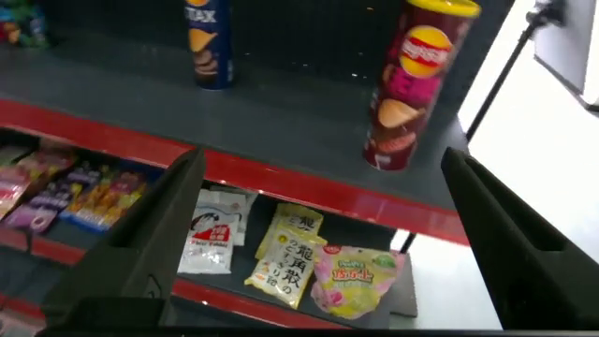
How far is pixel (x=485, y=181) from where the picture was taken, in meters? 0.105 m
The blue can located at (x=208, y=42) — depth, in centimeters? 47.1 cm
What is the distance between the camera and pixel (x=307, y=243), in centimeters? 77.0 cm
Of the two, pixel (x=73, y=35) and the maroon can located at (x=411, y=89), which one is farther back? pixel (x=73, y=35)
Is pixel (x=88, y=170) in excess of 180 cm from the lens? no
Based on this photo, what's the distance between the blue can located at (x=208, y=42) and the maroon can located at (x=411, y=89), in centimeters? 31.4 cm
